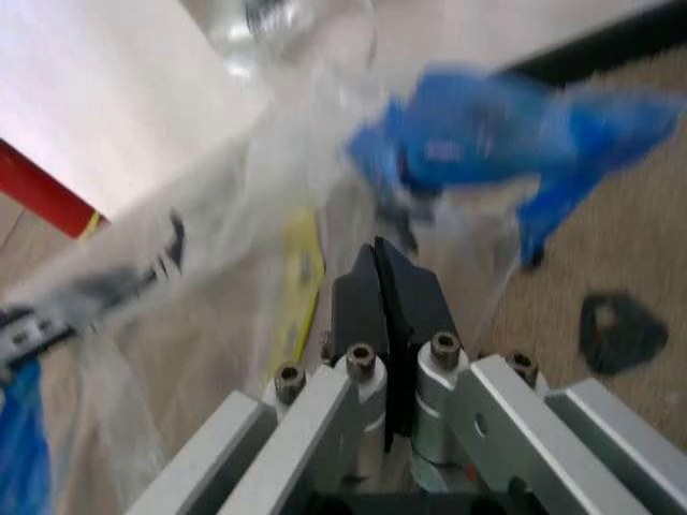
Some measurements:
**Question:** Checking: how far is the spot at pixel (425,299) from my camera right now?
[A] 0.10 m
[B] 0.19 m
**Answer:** [A] 0.10 m

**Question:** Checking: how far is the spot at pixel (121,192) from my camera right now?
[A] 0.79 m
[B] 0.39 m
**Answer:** [A] 0.79 m

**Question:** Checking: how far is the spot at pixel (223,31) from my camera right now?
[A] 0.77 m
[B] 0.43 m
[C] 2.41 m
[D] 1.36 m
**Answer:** [B] 0.43 m

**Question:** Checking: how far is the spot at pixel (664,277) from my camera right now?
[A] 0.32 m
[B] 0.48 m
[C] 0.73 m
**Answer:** [A] 0.32 m

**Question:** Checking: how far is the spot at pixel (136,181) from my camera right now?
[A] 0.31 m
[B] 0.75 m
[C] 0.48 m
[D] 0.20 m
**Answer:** [B] 0.75 m

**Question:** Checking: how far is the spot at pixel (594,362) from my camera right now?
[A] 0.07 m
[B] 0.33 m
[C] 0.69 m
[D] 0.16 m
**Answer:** [B] 0.33 m

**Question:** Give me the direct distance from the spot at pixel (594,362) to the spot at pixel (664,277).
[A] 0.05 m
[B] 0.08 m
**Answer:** [B] 0.08 m

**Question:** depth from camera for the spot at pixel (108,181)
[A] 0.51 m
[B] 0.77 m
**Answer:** [B] 0.77 m

